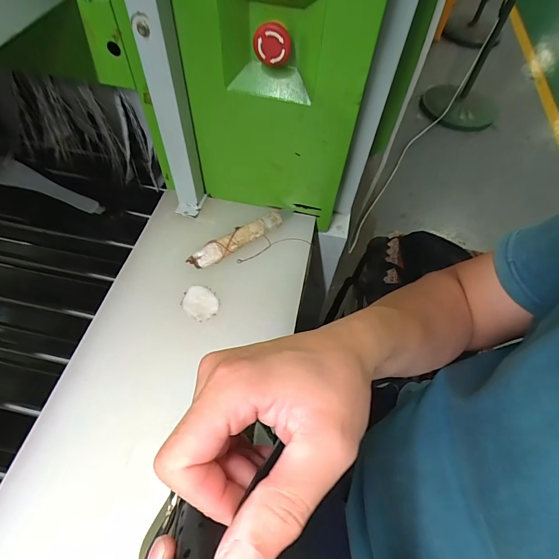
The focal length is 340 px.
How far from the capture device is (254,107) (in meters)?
0.38

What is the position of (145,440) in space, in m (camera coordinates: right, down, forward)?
(-0.136, 0.164, 0.348)

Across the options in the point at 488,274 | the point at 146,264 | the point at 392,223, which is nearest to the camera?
the point at 488,274

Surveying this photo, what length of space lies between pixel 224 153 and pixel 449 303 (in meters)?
0.34

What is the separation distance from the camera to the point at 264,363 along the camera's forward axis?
174 millimetres

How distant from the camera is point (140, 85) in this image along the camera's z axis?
15.49 inches

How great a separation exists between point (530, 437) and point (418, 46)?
418 millimetres

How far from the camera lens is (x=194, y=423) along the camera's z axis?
0.16 metres

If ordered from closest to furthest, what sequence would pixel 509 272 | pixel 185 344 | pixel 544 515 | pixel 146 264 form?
1. pixel 544 515
2. pixel 509 272
3. pixel 185 344
4. pixel 146 264

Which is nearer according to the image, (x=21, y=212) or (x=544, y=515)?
(x=544, y=515)

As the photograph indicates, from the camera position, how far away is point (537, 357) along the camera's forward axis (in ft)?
0.77

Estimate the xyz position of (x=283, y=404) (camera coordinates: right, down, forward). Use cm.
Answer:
(0.2, 6.1, 16.7)

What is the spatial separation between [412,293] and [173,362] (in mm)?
272

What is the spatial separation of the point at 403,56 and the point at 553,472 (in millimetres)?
406

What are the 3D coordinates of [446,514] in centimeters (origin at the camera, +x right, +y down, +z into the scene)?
(14.0, 19.8, 28.8)

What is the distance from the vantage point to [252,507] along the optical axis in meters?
0.14

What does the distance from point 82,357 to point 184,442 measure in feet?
0.96

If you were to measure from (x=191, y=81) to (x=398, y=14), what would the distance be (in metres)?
0.22

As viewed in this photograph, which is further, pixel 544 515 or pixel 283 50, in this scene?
pixel 283 50

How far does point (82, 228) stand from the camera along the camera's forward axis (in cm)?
53.8

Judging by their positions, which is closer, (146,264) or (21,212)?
(146,264)

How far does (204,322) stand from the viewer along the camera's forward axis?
1.350 feet

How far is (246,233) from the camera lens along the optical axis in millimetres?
475
